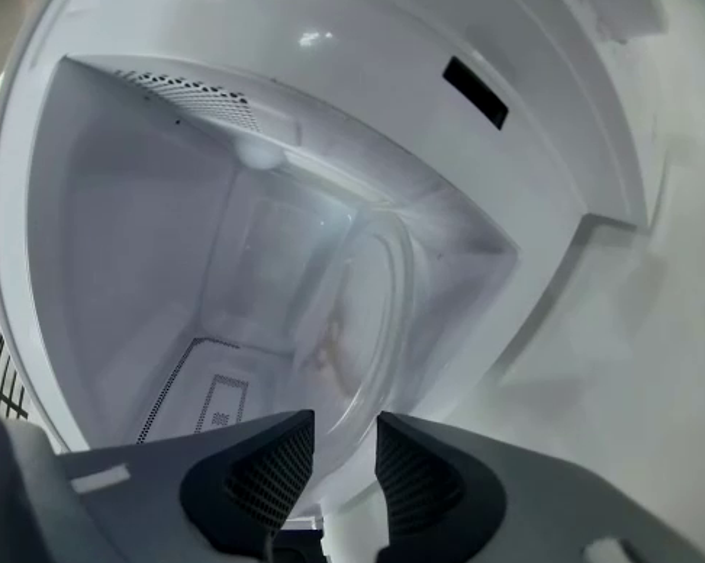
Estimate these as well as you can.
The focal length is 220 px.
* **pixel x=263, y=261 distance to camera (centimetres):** 32.2
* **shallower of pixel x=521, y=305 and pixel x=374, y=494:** pixel x=521, y=305
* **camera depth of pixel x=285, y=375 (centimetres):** 33.4
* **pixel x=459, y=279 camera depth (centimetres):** 10.1
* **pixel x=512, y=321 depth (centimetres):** 8.7
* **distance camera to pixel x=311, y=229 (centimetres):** 31.9
